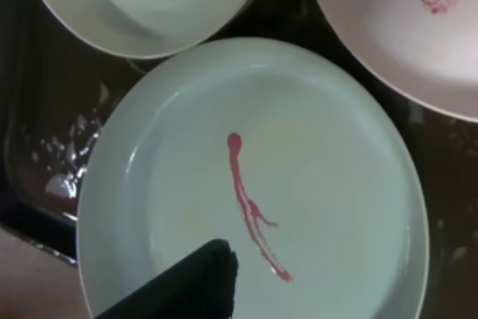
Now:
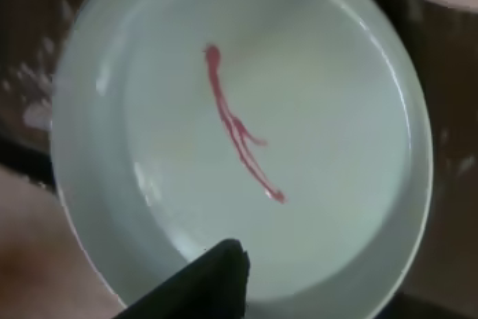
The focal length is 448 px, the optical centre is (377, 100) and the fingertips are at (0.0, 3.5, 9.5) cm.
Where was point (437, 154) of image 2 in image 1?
[433, 242]
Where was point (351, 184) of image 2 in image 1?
[353, 266]
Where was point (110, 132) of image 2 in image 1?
[132, 206]
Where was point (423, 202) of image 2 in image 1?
[420, 287]
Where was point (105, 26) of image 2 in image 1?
[141, 111]
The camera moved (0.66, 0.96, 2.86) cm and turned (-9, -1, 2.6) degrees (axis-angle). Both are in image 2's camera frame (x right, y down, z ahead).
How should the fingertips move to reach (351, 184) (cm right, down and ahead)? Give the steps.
In image 1: (353, 266)
Lens distortion: small
Without the rotation = (353, 266) rotated by (9, 1, -2.6) degrees = (367, 190)
Parallax in x = 367 - 351 = 16 px
Pixels from centre = 367 - 377 = -10 px
Depth = (focal length × move right - pixels from centre × move ahead) / parallax = (448 × 0.66 - (-10) × 2.86) / 16 = (295.68 - (-28.6)) / 16 = 324.28 / 16 = 20.3 cm
Right of the camera = (x - centre x) × depth / focal length = (351 - 377) × 20.3 / 448 = -1.2 cm
Down from the camera = (y - centre y) × depth / focal length = (184 - 100) × 20.3 / 448 = 3.8 cm
Offset = (right, down, depth) - fingertips = (-1.2, 3.8, 20.3) - (0.0, 3.5, 9.5) = (-1.2, 0.3, 10.8) cm
Between the fingers? no
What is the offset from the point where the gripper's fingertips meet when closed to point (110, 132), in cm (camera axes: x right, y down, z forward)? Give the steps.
In image 1: (132, 206)
Lens distortion: small
Without the rotation = (132, 206) rotated by (9, 1, -2.6) degrees = (152, 144)
Parallax in x = 152 - 110 = 42 px
Pixels from centre = 152 - 377 = -225 px
Depth = (focal length × move right - pixels from centre × move ahead) / parallax = (448 × 0.66 - (-225) × 2.86) / 42 = (295.68 - (-643.5)) / 42 = 939.18 / 42 = 22.4 cm
Right of the camera ≈ -13.5 cm
Down from the camera ≈ 1.6 cm
Offset = (right, down, depth) - fingertips = (-13.5, 1.6, 22.4) - (0.0, 3.5, 9.5) = (-13.5, -1.9, 12.9) cm
Between the fingers? no
